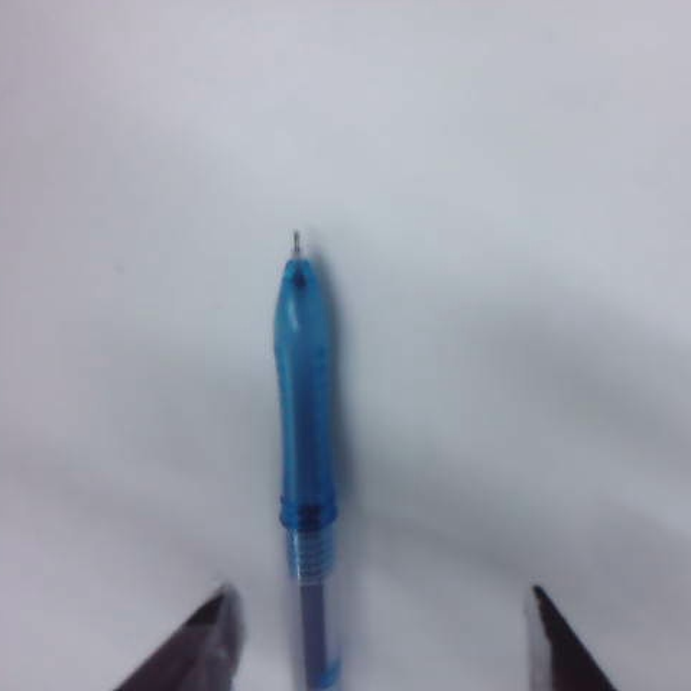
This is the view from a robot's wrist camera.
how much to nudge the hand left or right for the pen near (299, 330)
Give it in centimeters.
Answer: 1.8 centimeters left.
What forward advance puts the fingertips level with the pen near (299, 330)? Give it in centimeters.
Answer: Approximately 3.9 centimeters.
